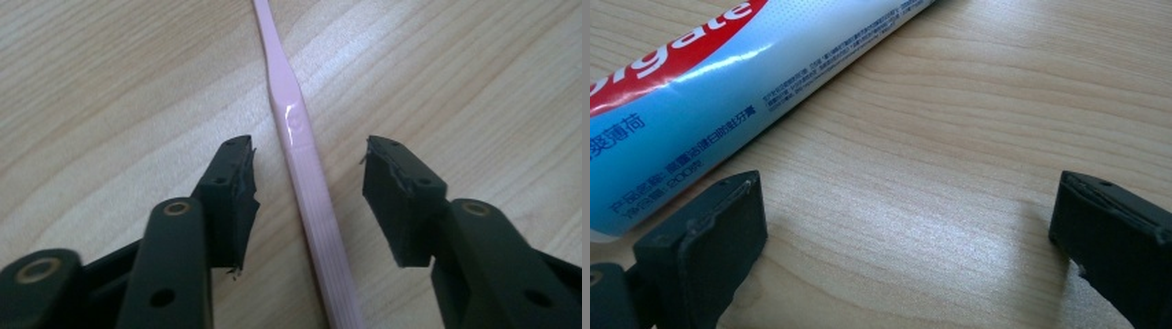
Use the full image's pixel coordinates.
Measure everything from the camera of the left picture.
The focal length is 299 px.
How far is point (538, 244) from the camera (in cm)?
12.8
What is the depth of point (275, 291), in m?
0.116
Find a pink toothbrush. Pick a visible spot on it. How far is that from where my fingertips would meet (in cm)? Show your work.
Where the fingertips would meet: at (317, 169), depth ≈ 11.2 cm
Pink toothbrush: at (302, 158), depth ≈ 11.8 cm
Forward = object depth − fingertip depth = 11.8 − 11.2 = 0.6 cm
Right of the fingertips ≈ -0.5 cm
Down from the fingertips ≈ -0.4 cm
Straight-line distance = √(forward² + right² + down²) = √(0.6² + (-0.5)² + (-0.4)²) = 0.9 cm
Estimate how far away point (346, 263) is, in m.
0.116
